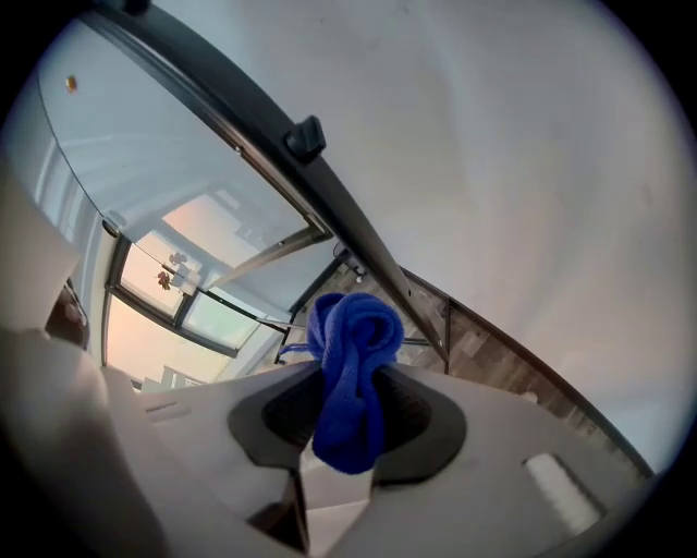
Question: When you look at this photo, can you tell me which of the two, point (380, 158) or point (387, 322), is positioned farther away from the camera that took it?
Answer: point (380, 158)

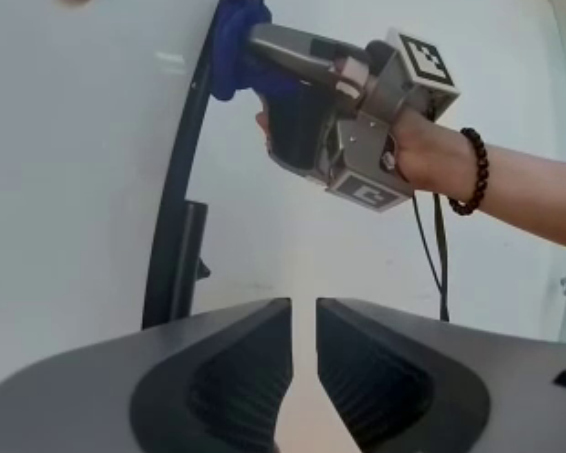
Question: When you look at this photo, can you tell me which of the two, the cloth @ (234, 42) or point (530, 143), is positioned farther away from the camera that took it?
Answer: point (530, 143)

